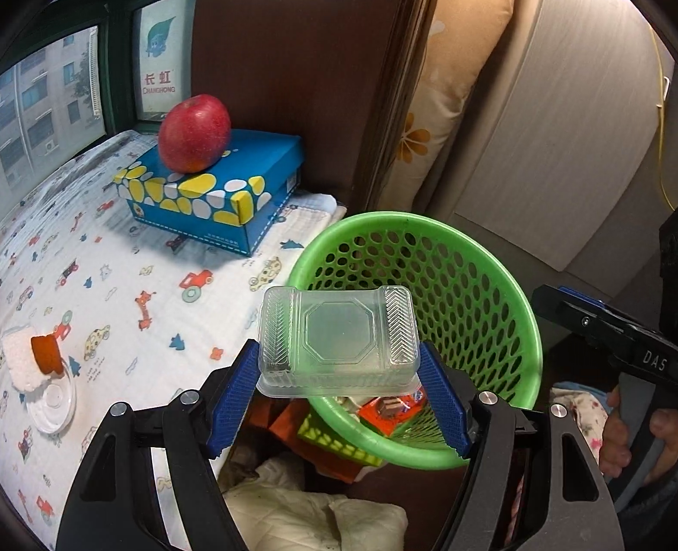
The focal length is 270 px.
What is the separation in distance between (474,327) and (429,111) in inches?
18.44

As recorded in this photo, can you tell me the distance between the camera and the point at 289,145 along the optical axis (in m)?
0.298

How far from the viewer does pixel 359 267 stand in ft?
1.111

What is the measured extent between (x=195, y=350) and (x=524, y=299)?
1.165 ft

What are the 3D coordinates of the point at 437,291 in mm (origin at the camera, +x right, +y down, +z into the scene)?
(140, 23, 361)

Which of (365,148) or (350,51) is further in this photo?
(365,148)

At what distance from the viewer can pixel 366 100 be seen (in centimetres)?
26.7

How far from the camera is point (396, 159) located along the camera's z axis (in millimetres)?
622

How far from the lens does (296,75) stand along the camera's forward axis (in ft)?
0.858

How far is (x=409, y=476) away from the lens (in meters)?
0.641

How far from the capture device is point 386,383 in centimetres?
11.7

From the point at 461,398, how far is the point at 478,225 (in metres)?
0.598

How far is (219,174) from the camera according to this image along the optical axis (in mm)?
248

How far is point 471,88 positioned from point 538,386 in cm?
58.1

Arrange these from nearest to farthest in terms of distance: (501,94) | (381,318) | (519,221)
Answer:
1. (381,318)
2. (501,94)
3. (519,221)

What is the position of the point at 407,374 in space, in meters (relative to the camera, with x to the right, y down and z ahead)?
(0.031, 0.045, 0.113)

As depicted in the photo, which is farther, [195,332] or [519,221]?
[519,221]

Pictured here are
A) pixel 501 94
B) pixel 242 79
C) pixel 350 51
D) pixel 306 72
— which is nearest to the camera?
pixel 350 51

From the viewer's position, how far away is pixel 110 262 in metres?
0.259

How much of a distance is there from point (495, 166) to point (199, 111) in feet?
1.757

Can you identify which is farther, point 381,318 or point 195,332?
point 195,332

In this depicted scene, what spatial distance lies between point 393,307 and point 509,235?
22.79 inches

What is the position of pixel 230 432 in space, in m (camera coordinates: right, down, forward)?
(-0.036, 0.052, 0.072)
